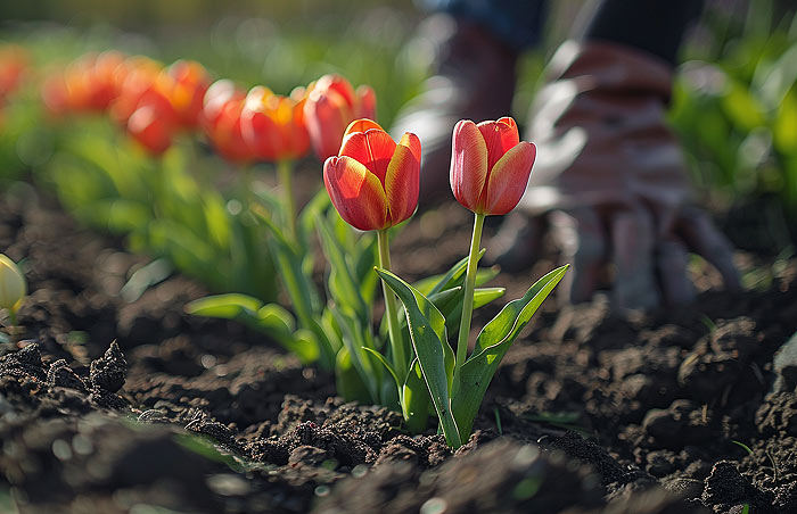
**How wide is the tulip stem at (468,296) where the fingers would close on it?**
about 0.5 cm

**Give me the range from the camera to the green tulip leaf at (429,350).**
about 64.5 cm

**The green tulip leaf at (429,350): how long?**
about 10.2 cm

